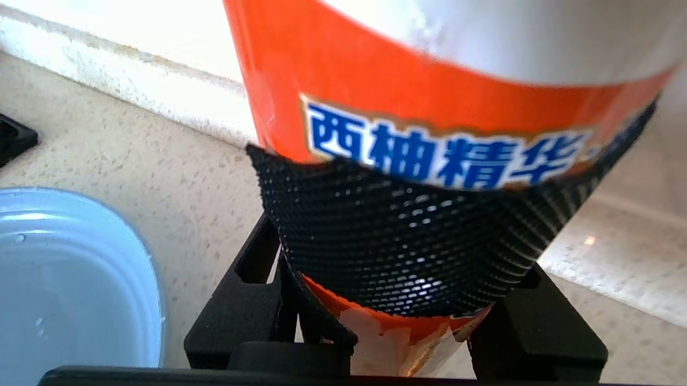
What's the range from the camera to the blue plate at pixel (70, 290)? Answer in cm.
It's roughly 16.4 centimetres from the lens.

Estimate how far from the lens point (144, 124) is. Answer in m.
It's 0.244 metres away.

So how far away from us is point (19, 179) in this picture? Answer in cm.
It's 21.1 centimetres away.

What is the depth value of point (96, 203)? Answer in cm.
About 16.1 centimetres from the camera.

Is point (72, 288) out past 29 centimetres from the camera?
No.

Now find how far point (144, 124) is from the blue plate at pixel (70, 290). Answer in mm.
It comes to 125 millimetres.

